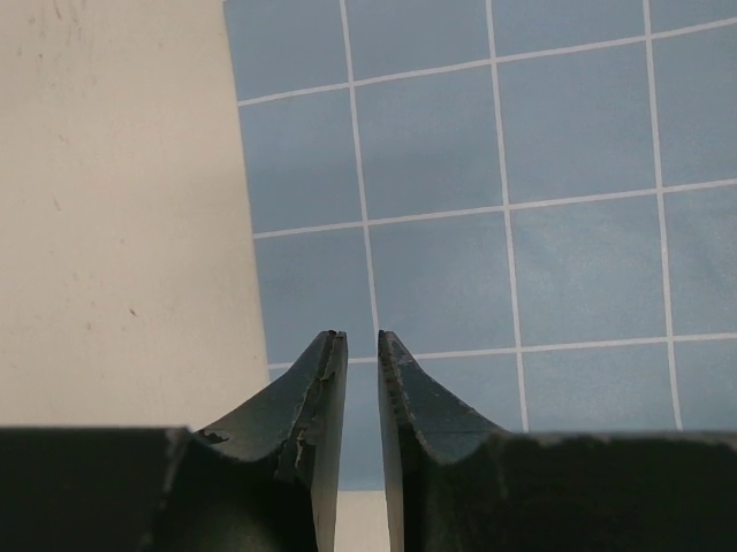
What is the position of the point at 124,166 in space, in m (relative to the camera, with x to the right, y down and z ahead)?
(-0.161, -0.073, 0.328)

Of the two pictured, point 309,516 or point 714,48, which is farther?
point 714,48

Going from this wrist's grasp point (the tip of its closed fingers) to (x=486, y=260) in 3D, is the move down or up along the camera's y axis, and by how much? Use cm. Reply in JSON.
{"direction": "up", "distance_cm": 2.9}

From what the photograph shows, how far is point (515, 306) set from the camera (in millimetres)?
288

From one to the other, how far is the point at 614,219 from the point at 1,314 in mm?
409

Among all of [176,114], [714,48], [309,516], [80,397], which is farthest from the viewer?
[80,397]

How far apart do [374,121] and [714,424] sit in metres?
0.26

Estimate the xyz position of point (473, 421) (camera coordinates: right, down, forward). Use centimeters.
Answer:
(1.7, 2.4, 8.2)

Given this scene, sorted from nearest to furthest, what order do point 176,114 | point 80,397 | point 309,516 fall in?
1. point 309,516
2. point 176,114
3. point 80,397

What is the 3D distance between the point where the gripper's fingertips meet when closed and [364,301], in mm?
155

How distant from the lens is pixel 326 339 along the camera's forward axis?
13.1 cm

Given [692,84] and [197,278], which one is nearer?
[692,84]

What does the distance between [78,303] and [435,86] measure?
0.28 m

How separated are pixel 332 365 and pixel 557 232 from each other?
0.21 meters

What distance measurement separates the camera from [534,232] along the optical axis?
0.28 metres

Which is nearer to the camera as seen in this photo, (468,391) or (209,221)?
(468,391)

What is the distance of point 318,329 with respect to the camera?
31.0 centimetres

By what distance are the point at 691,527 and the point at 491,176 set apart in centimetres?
27.1

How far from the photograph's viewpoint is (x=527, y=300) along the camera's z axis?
0.29 metres

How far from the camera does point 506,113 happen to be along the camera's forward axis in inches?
11.14

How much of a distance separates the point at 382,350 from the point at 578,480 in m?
0.10

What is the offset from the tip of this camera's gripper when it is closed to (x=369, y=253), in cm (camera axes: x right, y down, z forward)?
(0.3, -3.3, 15.3)

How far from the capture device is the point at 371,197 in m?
0.30

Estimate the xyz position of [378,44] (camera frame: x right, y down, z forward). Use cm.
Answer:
(0.6, -13.6, 29.3)

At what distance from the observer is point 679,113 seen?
267mm

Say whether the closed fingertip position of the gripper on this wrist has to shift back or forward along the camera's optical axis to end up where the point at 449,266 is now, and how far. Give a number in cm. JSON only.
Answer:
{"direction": "forward", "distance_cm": 14.4}

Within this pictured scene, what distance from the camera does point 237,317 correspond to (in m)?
0.32
